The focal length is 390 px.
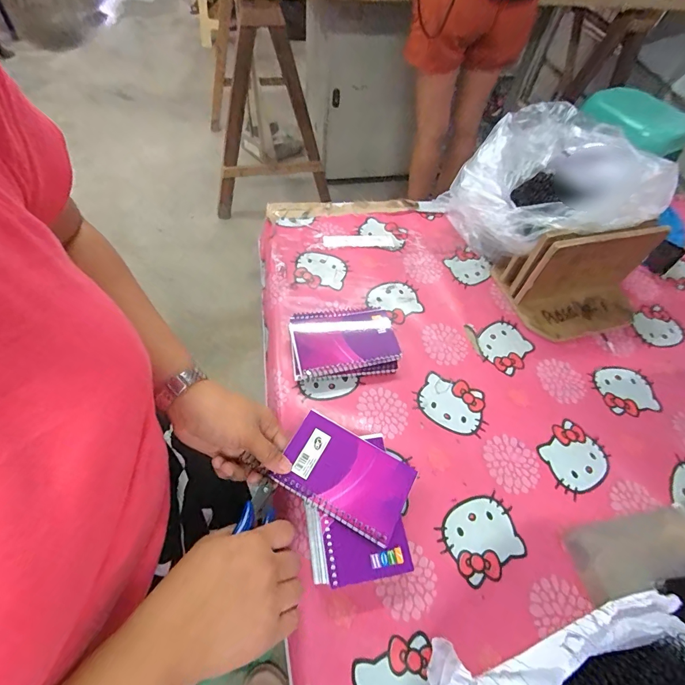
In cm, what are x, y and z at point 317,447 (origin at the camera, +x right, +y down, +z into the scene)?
(-2.6, 11.1, 40.5)

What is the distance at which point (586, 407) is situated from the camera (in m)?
0.500

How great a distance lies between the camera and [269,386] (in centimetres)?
49.6

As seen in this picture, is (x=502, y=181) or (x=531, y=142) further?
(x=531, y=142)

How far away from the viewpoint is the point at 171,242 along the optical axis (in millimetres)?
1592

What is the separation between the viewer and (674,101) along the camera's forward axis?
1455mm

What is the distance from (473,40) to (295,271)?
3.346 ft

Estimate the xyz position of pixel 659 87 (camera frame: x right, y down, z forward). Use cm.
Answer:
(127.2, -102.0, 154.4)

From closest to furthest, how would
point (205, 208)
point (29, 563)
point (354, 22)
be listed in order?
point (29, 563) → point (354, 22) → point (205, 208)

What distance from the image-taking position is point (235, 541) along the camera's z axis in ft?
0.972

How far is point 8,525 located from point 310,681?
0.280 metres

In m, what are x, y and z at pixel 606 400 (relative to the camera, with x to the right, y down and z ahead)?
(0.349, 0.076, 0.508)

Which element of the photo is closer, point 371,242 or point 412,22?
point 371,242

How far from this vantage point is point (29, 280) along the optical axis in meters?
0.206

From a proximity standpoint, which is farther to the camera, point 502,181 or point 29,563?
point 502,181

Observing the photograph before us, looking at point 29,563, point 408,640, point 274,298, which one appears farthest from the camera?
point 274,298

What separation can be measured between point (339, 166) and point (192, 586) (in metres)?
1.822

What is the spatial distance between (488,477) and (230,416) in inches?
11.65

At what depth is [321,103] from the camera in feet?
5.388

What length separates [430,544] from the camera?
39.7cm

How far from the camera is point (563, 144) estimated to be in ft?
2.048

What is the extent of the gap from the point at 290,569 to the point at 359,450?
0.129m

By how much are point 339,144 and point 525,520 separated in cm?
170.5
